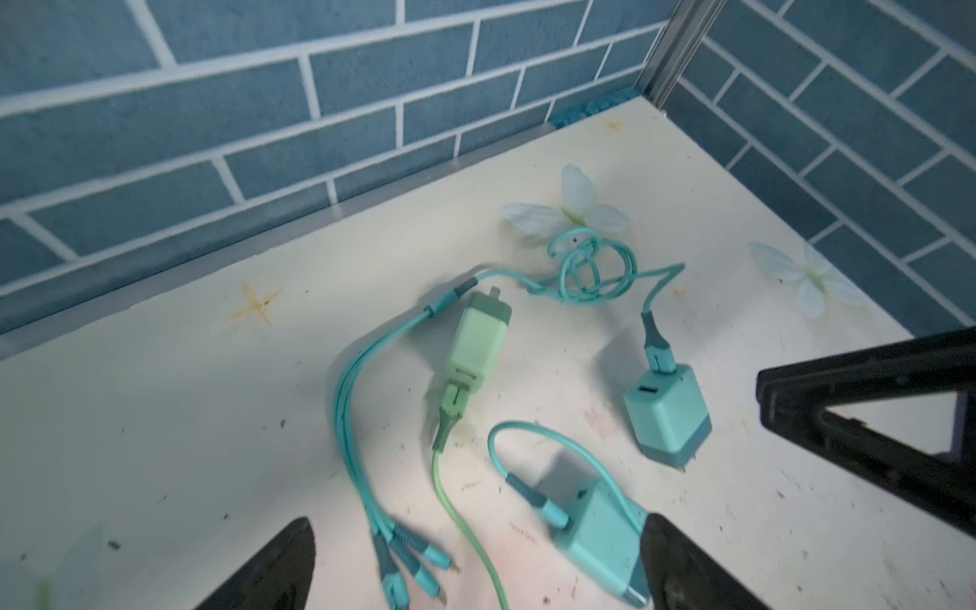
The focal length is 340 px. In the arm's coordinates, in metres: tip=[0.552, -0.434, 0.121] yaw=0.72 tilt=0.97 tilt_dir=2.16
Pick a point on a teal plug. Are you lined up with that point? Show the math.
Teal plug: at (666, 401)
Where the gripper would land, going straight down: (435, 531)
Error right in the picture ~ 0.123 m
Error up in the picture ~ 0.058 m
Picture right, in the arm's axes = (cos(yaw), sin(yaw)) = (cos(0.72), sin(0.72)) = (0.752, 0.659)
Picture up, in the arm's axes = (-sin(yaw), cos(yaw)) = (-0.659, 0.752)
Move = error right * picture right + error up * picture up = 0.123 * (0.752, 0.659) + 0.058 * (-0.659, 0.752) = (0.054, 0.125) m
Goal = tip + move = (0.552, -0.434) + (0.054, 0.125) = (0.606, -0.309) m
Length of the move = sqrt(0.054**2 + 0.125**2) = 0.136 m
Lined up (within 0.02 m)? 0.136 >= 0.02, so no
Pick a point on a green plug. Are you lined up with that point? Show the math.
Green plug: at (483, 329)
Where the gripper would land, going straight down: (435, 531)
Error right in the picture ~ 0.018 m
Error up in the picture ~ 0.092 m
Picture right, in the arm's axes = (cos(yaw), sin(yaw)) = (cos(0.72), sin(0.72)) = (0.752, 0.659)
Picture up, in the arm's axes = (-sin(yaw), cos(yaw)) = (-0.659, 0.752)
Move = error right * picture right + error up * picture up = 0.018 * (0.752, 0.659) + 0.092 * (-0.659, 0.752) = (-0.047, 0.081) m
Goal = tip + move = (0.552, -0.434) + (-0.047, 0.081) = (0.505, -0.353) m
Length of the move = sqrt((-0.047)**2 + 0.081**2) = 0.094 m
Lined up (within 0.02 m)? 0.094 >= 0.02, so no
